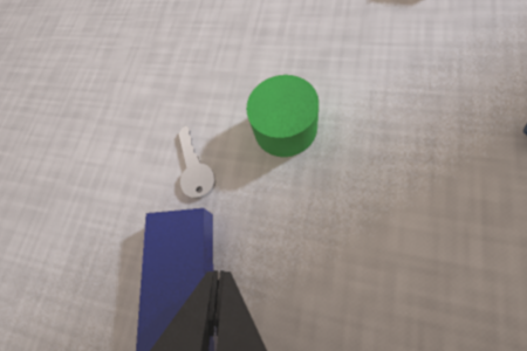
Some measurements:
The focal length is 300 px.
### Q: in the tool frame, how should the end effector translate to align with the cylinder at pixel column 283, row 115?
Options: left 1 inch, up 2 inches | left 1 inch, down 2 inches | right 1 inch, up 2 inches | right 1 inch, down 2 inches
right 1 inch, up 2 inches

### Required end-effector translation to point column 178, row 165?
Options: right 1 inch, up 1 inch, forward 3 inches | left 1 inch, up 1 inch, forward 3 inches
left 1 inch, up 1 inch, forward 3 inches

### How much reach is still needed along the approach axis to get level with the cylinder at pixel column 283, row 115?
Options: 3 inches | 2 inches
2 inches

